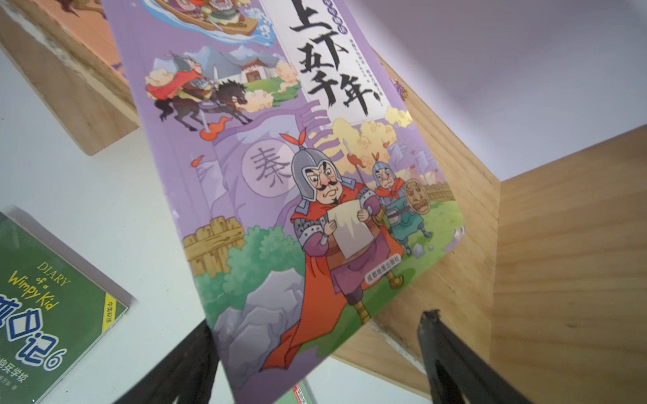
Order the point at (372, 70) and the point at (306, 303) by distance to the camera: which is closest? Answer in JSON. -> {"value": "point at (306, 303)"}
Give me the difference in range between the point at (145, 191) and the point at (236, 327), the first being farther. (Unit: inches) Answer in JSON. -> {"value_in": 7.9}
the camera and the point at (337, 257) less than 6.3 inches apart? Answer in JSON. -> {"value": true}
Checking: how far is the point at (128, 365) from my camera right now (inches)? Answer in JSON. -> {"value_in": 8.8}
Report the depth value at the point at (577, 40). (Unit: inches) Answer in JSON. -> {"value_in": 10.3}
